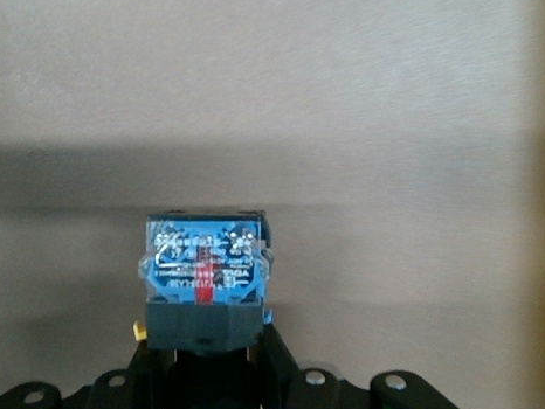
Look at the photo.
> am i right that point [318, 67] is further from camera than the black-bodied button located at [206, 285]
Yes
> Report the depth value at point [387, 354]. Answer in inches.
7.5 in
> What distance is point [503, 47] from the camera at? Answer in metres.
0.166 m
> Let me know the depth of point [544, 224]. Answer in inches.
7.0 in
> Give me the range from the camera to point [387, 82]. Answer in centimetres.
17.0 cm
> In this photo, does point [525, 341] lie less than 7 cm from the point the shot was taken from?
No
